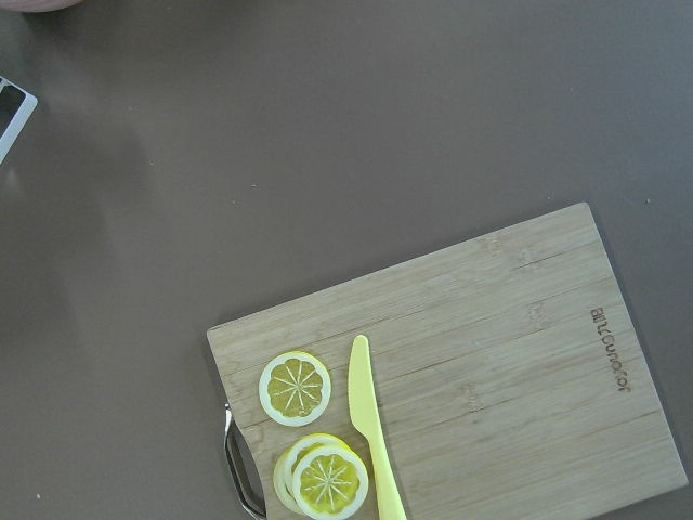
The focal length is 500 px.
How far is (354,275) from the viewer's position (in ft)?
1.390

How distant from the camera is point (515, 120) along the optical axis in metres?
0.426

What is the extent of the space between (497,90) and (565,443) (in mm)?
295

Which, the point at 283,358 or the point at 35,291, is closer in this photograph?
the point at 283,358

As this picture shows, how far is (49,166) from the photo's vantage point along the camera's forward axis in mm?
437

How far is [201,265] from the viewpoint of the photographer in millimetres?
429

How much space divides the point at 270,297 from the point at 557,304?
0.770 feet

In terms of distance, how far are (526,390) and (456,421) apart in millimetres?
62

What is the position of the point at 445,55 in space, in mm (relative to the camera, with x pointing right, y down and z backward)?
(84, -177, -431)

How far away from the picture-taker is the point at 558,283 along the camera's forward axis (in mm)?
406

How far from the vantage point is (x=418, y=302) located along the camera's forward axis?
1.338ft

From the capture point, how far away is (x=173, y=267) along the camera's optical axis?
1.409 feet

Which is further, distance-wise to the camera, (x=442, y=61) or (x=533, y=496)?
(x=442, y=61)

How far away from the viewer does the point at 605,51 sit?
0.427 meters

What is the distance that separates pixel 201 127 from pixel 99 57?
11.2 centimetres

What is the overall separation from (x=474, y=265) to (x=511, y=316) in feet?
0.165

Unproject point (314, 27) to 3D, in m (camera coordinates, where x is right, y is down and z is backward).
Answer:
(-0.028, -0.204, -0.436)

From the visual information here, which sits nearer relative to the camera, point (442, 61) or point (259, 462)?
point (259, 462)

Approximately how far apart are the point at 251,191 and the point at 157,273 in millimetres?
107

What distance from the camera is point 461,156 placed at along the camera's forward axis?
0.426 meters

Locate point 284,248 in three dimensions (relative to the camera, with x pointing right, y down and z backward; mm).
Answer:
(-53, -12, -427)
